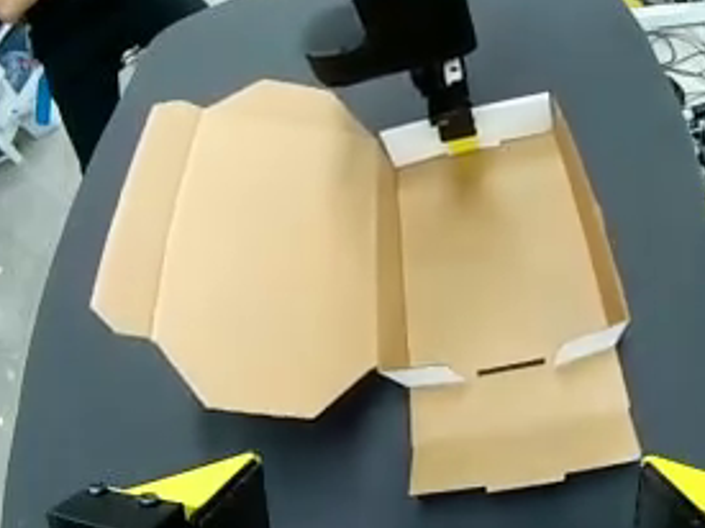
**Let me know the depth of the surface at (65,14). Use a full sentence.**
The surface at (65,14) is at a depth of 1070 mm.

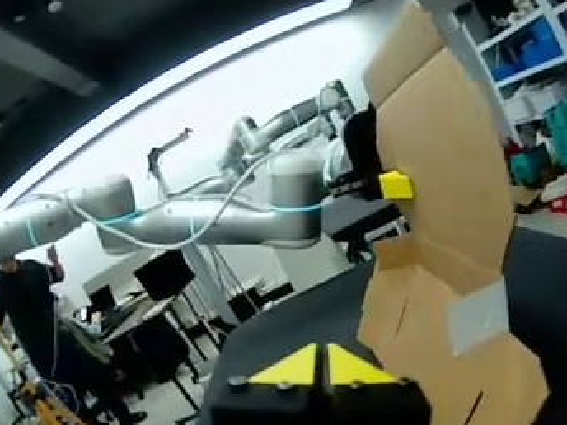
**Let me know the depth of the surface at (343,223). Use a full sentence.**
The surface at (343,223) is at a depth of 1540 mm.

